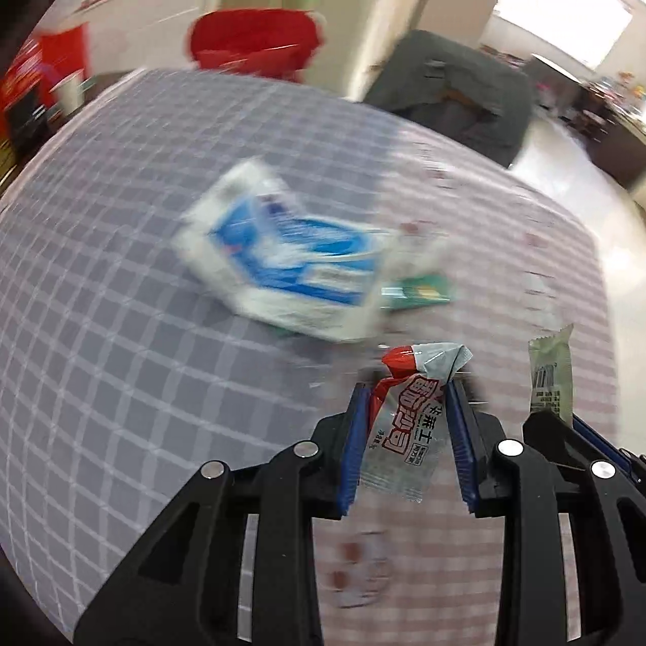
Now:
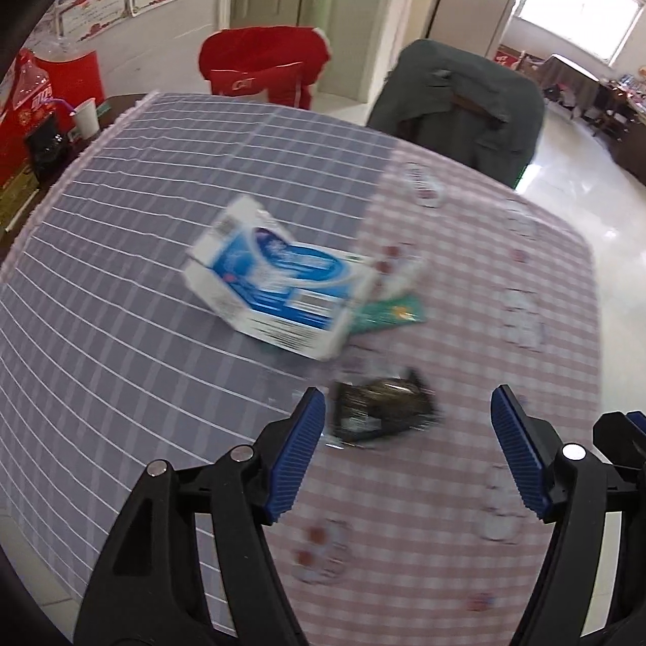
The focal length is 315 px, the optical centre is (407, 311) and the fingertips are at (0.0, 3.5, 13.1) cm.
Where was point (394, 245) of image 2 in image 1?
[412, 222]
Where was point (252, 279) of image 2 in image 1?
[256, 254]
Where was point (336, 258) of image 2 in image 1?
[357, 230]
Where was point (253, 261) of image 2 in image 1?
[256, 234]
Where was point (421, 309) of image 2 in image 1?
[448, 289]
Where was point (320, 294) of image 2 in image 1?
[344, 267]
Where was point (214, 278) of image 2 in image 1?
[213, 250]
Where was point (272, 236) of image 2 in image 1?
[277, 208]
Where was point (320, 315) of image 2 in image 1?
[345, 291]
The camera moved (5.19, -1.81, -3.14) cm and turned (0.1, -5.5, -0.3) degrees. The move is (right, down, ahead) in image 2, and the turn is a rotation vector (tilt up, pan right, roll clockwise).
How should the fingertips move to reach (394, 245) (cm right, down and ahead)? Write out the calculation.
Match in image 1: (412, 222)
Lens distortion: small
With the camera's turn undone = (412, 222) rotated by (-0.1, 5.5, 0.3) degrees = (443, 222)
Disparity in x = 443 − 394 = 49 px
Pixels from centre = 443 − 407 = 36 px
Depth = (focal length × move right − pixels from centre × move ahead) / disparity = (315 × 5.19 − 36 × (-3.14)) / 49 = (1634.85 − (-113.04)) / 49 = 1747.89 / 49 = 35.7 cm
Right of the camera ≈ -1.5 cm
Down from the camera ≈ -7.6 cm
Offset = (right, down, depth) − fingertips = (-1.5, -7.6, 35.7) − (0.0, 3.5, 13.1) = (-1.5, -11.1, 22.6) cm
Between the fingers? no
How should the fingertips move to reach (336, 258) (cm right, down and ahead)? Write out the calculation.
Match in image 1: (357, 230)
Lens distortion: small
With the camera's turn undone = (357, 230) rotated by (-0.1, 5.5, 0.3) degrees = (388, 231)
Disparity in x = 388 − 336 = 52 px
Pixels from centre = 388 − 407 = -19 px
Depth = (focal length × move right − pixels from centre × move ahead) / disparity = (315 × 5.19 − (-19) × (-3.14)) / 52 = (1634.85 − 59.66) / 52 = 1575.19 / 52 = 30.3 cm
Right of the camera ≈ -7.0 cm
Down from the camera ≈ -5.3 cm
Offset = (right, down, depth) − fingertips = (-7.0, -5.3, 30.3) − (0.0, 3.5, 13.1) = (-7.0, -8.8, 17.2) cm
Between the fingers? no
